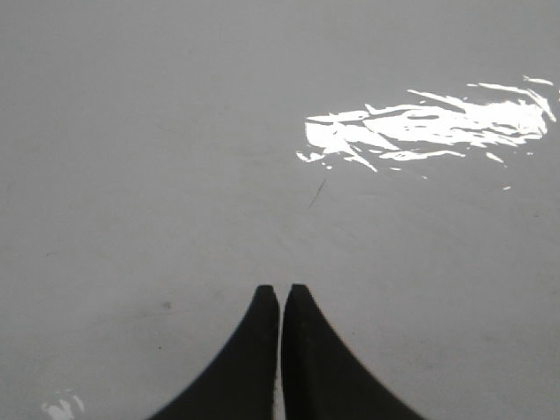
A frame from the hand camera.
Which one is closer up, the spot at x=110, y=12 or the spot at x=175, y=268?
A: the spot at x=110, y=12 B: the spot at x=175, y=268
Answer: B
how far the spot at x=110, y=12 from the spot at x=506, y=389
A: 16.5 cm B: 27.9 cm C: 80.5 cm D: 47.4 cm
Answer: B
What's the 3D distance the spot at x=353, y=258 to the spot at x=383, y=219?
A: 2.4 cm B: 1.3 cm
Answer: A
the depth at the spot at x=383, y=219?
A: 13.5 cm B: 8.8 cm C: 20.8 cm D: 5.7 cm
Answer: C
Quick one: depth of the spot at x=353, y=258?
A: 20.2 cm B: 78.3 cm C: 39.8 cm
Answer: A
How far does the spot at x=506, y=389 lie from the point of view of this shot?
A: 18.0 cm B: 33.1 cm
Answer: A
